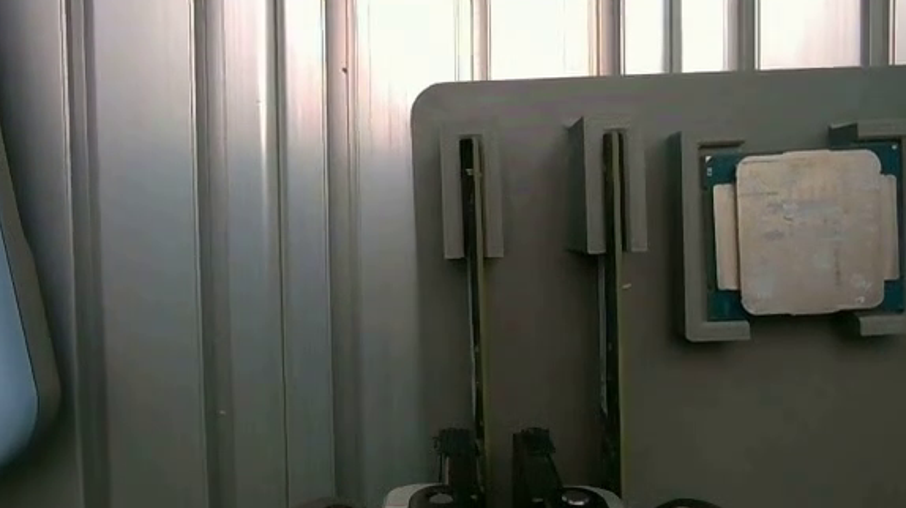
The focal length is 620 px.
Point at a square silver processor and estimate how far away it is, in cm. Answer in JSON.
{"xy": [807, 232], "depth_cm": 16.3}
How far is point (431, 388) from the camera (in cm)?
18.3
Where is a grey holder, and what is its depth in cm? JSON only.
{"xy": [550, 374], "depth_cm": 18.0}
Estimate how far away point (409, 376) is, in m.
0.188
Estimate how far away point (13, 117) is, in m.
0.189
